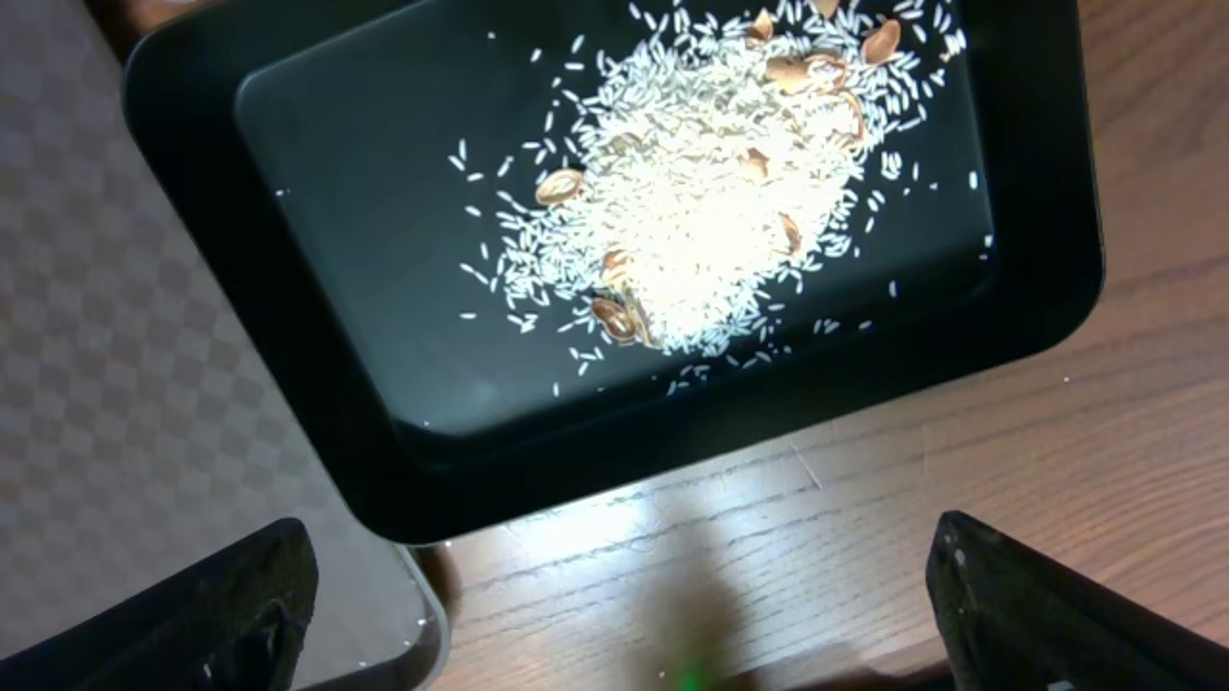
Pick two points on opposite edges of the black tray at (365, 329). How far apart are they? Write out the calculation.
Real size ≈ 28.9 cm
Edges: (214, 273), (1103, 273)
Apparent size = 1103 - 214 = 889 px
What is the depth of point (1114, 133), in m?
0.225
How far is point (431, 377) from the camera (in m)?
0.254
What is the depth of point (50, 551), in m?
0.281
